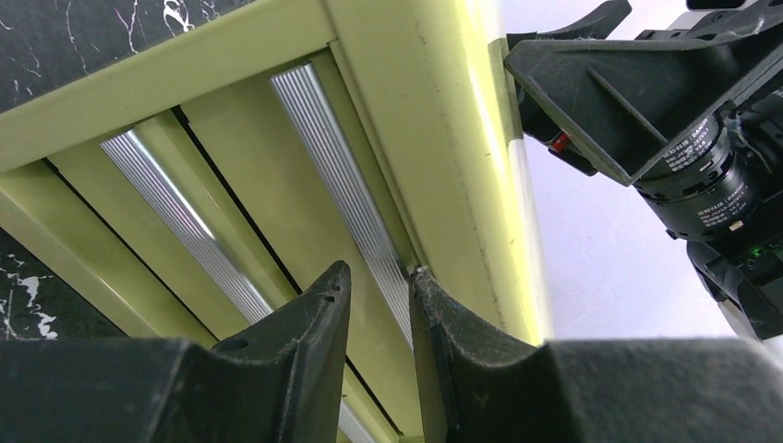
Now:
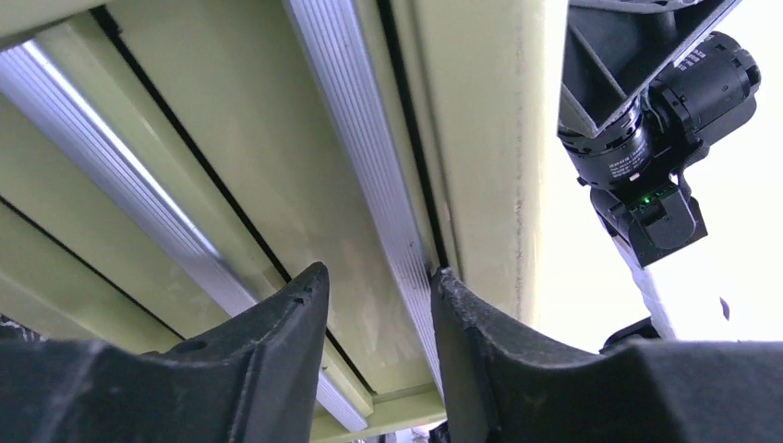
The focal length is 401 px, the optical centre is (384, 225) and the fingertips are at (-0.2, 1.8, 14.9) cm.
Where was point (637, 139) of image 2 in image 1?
[731, 182]
